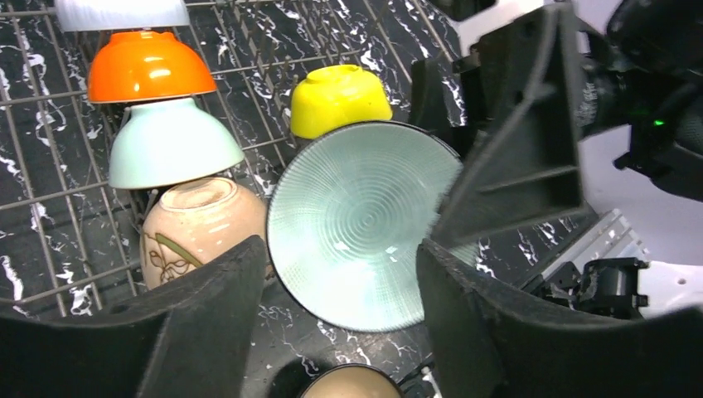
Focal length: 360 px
How far is pixel (82, 172) from me, looking through this camera? Round it. Answer in a sentence.
Its depth is about 38cm.
What distance is there between the bowl located at (356, 220) and pixel (211, 173)? Round it. Answer in a sentence.
That's roughly 16cm.
Does the bowl located at (356, 220) lie beyond 10cm of the camera?
yes
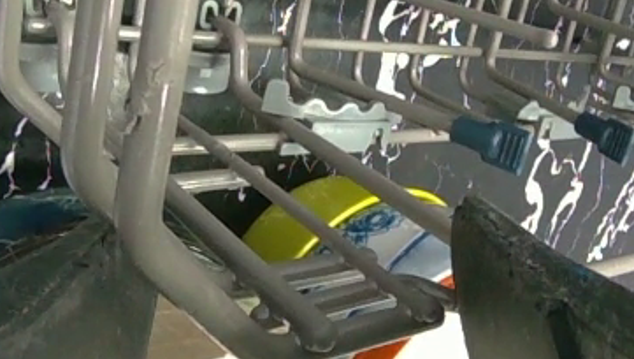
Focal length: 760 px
How far is pixel (469, 280) from me, looking through this camera? Round it. Answer in a sentence.
Its depth is about 13cm.
What distance is there between pixel (538, 213) and pixel (283, 227)? Round it. Answer in a sentence.
That's roughly 23cm.
Does pixel (538, 213) lie beyond 34cm of the camera?
yes
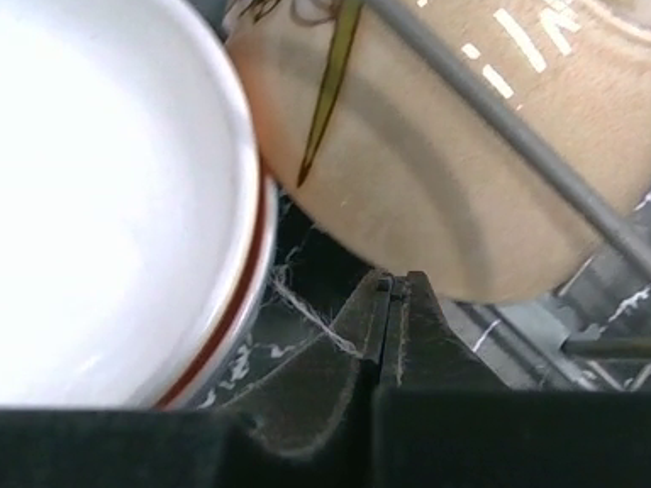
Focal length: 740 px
How far is pixel (146, 171) from me, looking through this camera? Round it. Answer in a sentence.
Its depth is about 15cm.
What distance is there between pixel (351, 390) and pixel (114, 293)? Round it. Answer in a sentence.
That's roughly 7cm.
Does pixel (148, 216) lie beyond 32cm of the camera?
no
